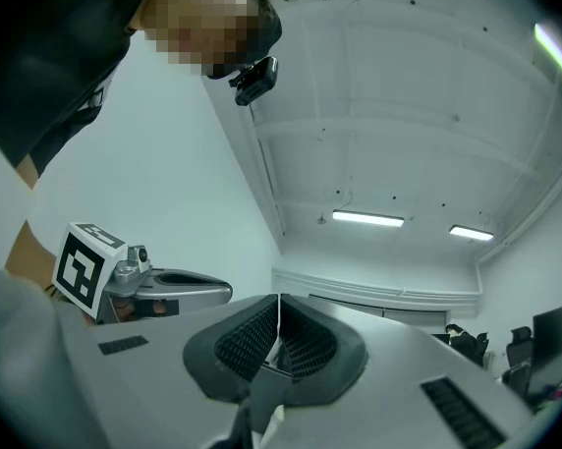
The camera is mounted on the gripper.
By my estimate, the point at 359,237 is 3.32 m from the camera.
In camera coordinates, the point at 395,261 has a depth of 2.84 m.
The point at 224,111 is at a depth of 1.62 m.
Relative to the camera, the point at 285,105 sits at a depth of 1.81 m.
The depth of the point at 393,134 is 1.52 m.
The distance between the lens and the point at 337,172 is 2.43 m.
The point at 337,172 lies at a distance from the point at 224,111 of about 2.01 m.
